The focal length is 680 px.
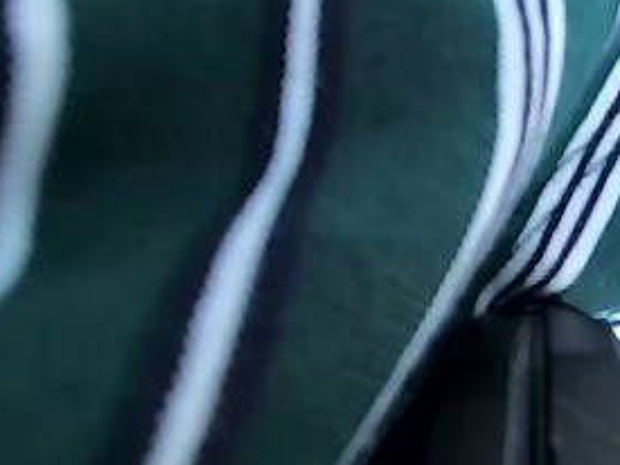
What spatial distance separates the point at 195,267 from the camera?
0.072 m

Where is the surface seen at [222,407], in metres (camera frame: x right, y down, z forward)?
(-0.008, 0.017, 0.071)

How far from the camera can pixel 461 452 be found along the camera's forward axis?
0.195 feet

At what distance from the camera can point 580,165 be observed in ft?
0.266

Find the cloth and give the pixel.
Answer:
[188, 208]

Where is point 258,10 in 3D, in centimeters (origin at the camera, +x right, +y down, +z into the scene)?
(-0.5, -2.2, 7.3)

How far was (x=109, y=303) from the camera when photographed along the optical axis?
0.074 m

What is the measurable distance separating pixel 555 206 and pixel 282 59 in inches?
1.41

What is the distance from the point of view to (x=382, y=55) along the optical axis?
6.9 centimetres

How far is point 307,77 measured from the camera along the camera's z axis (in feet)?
0.231

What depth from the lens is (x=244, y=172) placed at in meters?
0.071

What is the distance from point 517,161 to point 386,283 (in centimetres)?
2.0

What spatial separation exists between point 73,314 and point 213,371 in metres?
0.015

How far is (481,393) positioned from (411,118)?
0.028 meters

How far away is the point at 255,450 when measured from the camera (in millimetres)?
70
